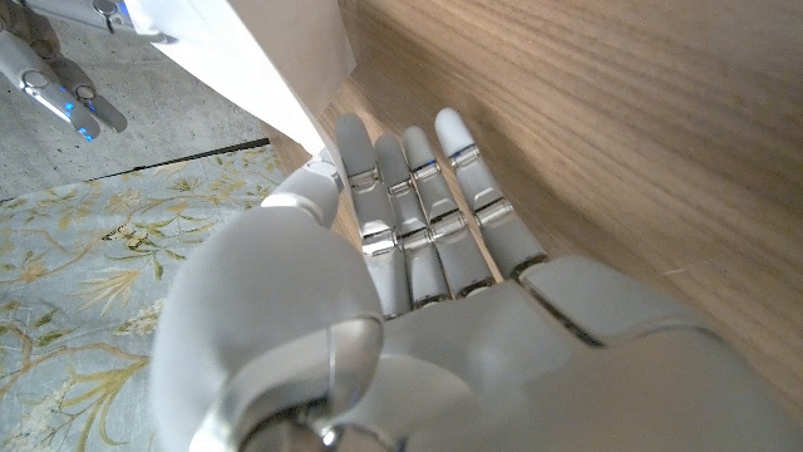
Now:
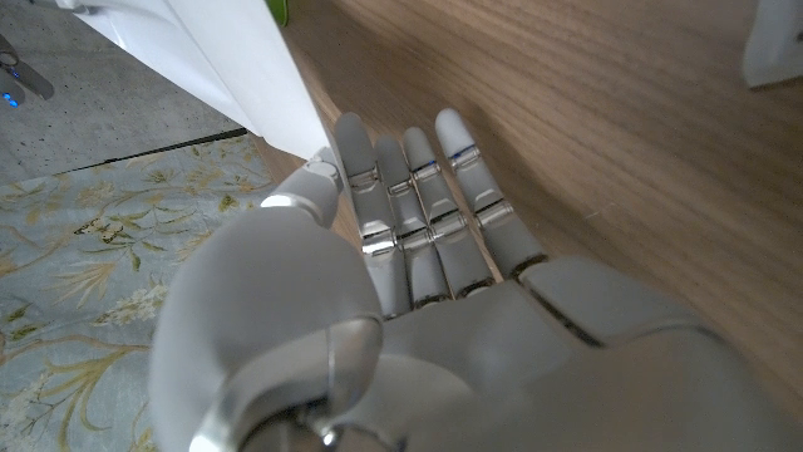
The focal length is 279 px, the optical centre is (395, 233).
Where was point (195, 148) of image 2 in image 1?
[219, 158]
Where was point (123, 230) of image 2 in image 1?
[148, 237]
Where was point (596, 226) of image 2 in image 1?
[680, 283]
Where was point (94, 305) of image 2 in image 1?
[117, 313]
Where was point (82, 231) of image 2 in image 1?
[109, 237]
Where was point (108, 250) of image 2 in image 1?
[133, 257]
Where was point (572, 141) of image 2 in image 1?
[654, 187]
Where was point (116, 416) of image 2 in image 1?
[133, 430]
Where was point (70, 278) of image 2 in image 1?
[96, 284]
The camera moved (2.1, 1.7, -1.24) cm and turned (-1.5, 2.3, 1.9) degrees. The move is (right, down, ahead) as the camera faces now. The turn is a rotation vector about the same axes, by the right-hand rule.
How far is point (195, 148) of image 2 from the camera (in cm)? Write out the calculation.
Same point in image 1: (219, 158)
Lens distortion: small
Without the rotation = (219, 158) rotated by (1.5, -2.3, -1.9) degrees = (199, 154)
Shift in y = 154 - 148 = 6 px, too small to triangulate
Depth ≈ 80.2 cm
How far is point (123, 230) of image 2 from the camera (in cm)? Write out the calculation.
Same point in image 1: (148, 237)
Lens distortion: small
Without the rotation = (148, 237) rotated by (1.5, -2.3, -1.9) degrees = (128, 238)
Shift in y = 238 - 230 = 8 px, too small to triangulate
Depth ≈ 59.6 cm
